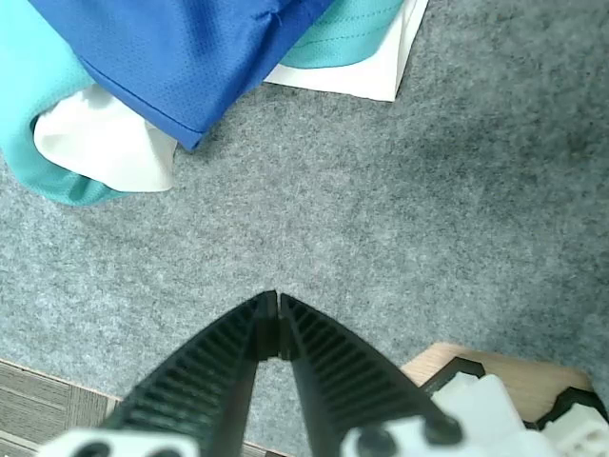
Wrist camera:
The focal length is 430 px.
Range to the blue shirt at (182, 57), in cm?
14.0
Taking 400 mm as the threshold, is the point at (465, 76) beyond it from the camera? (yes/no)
No.
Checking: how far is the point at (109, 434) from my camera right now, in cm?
7.5
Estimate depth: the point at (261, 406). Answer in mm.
244
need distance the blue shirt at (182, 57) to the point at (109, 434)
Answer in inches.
4.4
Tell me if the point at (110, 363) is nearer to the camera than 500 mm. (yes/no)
Yes.
